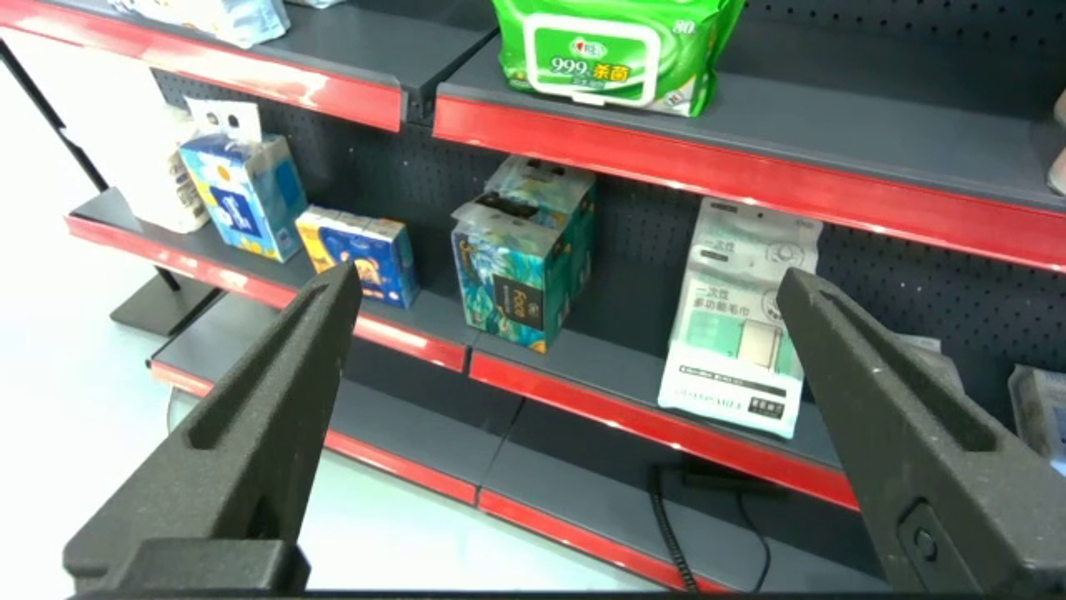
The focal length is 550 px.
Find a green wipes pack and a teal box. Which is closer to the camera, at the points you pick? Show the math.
Green wipes pack: at (617, 49), depth ≈ 43.2 cm
Teal box: at (525, 250), depth ≈ 64.6 cm
Comparison: 43.2 < 64.6
Answer: green wipes pack
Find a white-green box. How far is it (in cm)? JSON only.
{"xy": [743, 317], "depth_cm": 70.3}
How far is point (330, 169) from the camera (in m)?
0.93
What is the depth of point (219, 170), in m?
0.78
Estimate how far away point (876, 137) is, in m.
0.45
